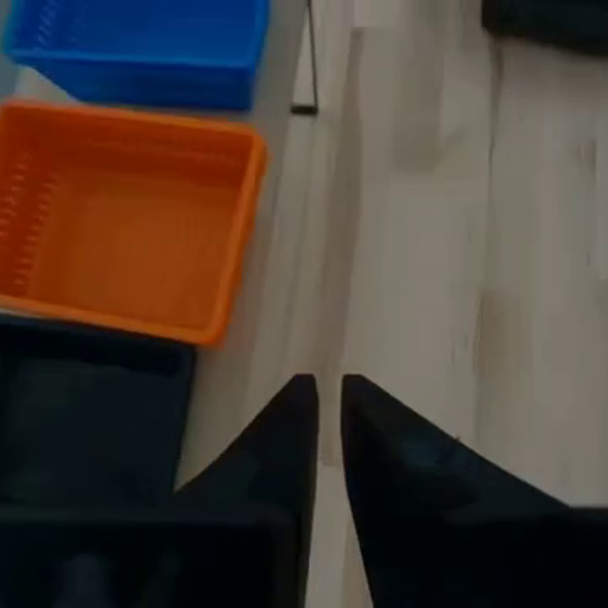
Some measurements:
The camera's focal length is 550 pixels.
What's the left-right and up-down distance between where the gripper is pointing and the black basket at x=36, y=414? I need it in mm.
166 to the left, 122 down
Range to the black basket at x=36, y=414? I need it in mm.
340
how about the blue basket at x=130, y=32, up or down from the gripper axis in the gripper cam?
up
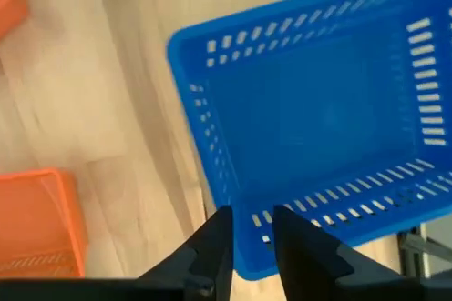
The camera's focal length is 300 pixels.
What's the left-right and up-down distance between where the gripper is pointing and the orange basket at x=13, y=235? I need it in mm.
247 to the left, 129 down
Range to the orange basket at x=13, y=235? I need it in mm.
320
